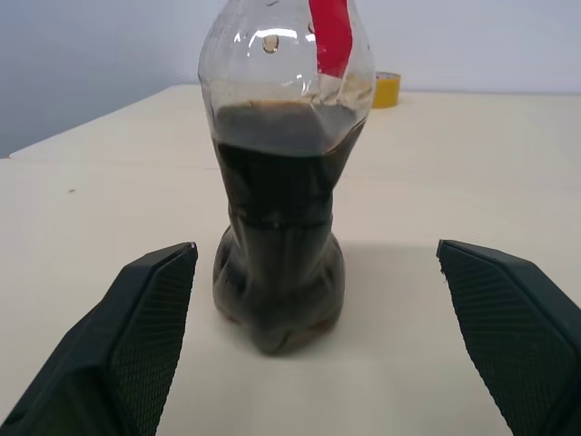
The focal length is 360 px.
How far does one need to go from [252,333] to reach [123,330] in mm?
85

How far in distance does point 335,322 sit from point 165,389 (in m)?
0.09

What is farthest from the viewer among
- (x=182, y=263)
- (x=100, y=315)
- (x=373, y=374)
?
(x=373, y=374)

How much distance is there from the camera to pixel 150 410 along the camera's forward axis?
2.66 inches

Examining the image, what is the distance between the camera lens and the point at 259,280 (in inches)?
4.94

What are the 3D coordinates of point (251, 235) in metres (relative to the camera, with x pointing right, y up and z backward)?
(-0.012, -0.005, -0.112)

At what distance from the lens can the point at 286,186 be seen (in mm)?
99

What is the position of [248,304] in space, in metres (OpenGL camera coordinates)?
(-0.016, -0.032, -0.132)

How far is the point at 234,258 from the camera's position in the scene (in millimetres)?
135

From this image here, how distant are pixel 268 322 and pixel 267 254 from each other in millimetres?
32

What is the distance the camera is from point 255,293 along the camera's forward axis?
12.9cm

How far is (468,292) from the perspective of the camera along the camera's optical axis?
86 mm

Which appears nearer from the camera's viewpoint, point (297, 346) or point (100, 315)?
point (100, 315)

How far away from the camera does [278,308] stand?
0.430 feet

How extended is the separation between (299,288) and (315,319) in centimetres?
2.0

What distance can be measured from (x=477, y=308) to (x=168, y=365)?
0.07 meters

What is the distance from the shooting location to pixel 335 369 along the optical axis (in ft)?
0.44

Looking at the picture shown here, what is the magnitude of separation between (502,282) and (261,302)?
0.262 ft

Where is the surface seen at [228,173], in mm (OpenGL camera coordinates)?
(-17, 13, -101)

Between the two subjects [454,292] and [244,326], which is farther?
[244,326]

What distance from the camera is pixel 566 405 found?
61mm

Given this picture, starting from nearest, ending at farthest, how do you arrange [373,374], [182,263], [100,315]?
[100,315] < [182,263] < [373,374]

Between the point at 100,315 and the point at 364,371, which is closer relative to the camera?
the point at 100,315
